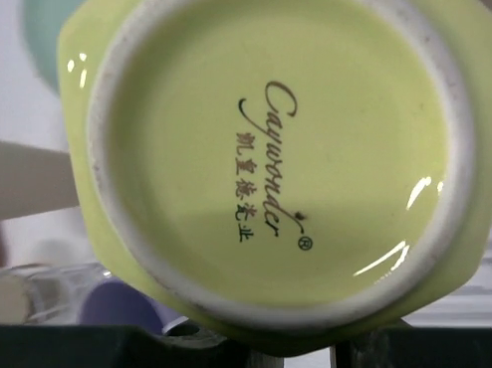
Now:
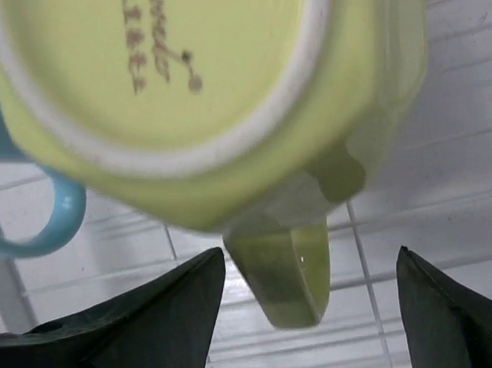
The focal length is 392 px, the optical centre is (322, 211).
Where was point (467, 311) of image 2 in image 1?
on the gripper
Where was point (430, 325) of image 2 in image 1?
on the gripper
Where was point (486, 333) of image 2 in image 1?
on the gripper
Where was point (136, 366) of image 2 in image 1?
on the gripper
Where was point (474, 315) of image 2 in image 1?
on the gripper
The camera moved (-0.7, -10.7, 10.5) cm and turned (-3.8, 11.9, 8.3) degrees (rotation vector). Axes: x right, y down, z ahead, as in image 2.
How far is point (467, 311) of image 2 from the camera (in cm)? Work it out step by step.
Match in image 1: it moves with the camera, so can't triangulate
Estimated depth ~ 8.7 cm
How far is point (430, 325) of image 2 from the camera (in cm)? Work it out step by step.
Match in image 1: it moves with the camera, so can't triangulate
Estimated depth ~ 10.2 cm
